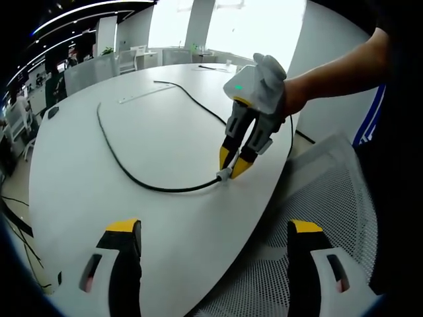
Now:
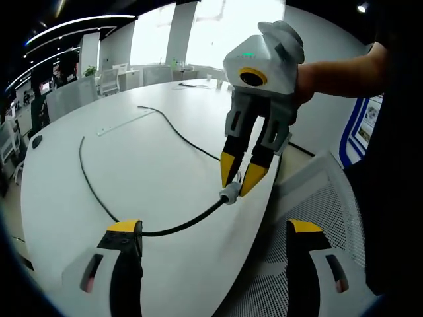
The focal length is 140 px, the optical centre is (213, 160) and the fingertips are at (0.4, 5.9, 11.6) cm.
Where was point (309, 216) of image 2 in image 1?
[321, 195]
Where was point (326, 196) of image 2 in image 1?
[338, 175]
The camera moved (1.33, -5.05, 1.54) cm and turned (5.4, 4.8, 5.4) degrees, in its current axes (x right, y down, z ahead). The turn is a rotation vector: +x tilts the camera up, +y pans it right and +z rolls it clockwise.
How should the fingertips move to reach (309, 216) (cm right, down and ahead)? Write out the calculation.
In image 1: (321, 195)
Lens distortion: too large to triangulate
Depth by eye ≈ 21.5 cm
Right of the camera ≈ 19.1 cm
Down from the camera ≈ 11.2 cm
From the fingertips = (right, down, depth) − fingertips = (19.1, 11.2, 21.5) − (0.4, 5.9, 11.6) = (18.7, 5.3, 9.9) cm
Would the fingertips close on that exact spot? no
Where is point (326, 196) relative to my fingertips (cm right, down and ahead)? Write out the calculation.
In image 1: (338, 175)
Lens distortion: too large to triangulate
Depth by eye ≈ 20.4 cm
Right of the camera ≈ 22.2 cm
Down from the camera ≈ 7.2 cm
From the fingertips = (right, down, depth) − fingertips = (22.2, 7.2, 20.4) − (0.4, 5.9, 11.6) = (21.8, 1.3, 8.8) cm
Would the fingertips close on that exact spot? no
